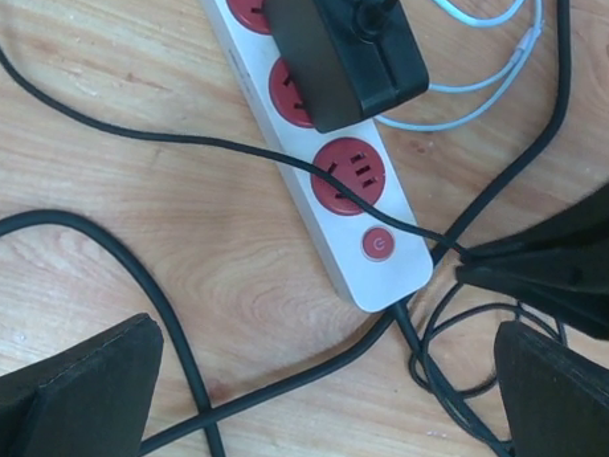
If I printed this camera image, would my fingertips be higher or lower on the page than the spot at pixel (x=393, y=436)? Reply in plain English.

The fingertips are higher in the camera image.

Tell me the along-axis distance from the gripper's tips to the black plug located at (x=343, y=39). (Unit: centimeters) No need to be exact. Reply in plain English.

For the fingertips to be even with the black plug located at (x=343, y=39), the arm must advance 10cm.

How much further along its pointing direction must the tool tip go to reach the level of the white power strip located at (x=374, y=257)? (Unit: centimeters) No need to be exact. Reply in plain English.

The remaining forward travel before the fingers are even with the white power strip located at (x=374, y=257) is 10cm.

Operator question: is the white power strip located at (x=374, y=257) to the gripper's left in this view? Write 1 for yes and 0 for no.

0

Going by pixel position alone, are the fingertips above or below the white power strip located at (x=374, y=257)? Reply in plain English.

In the frame, the fingertips are below the white power strip located at (x=374, y=257).

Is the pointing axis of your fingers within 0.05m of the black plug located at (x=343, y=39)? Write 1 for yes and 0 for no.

1

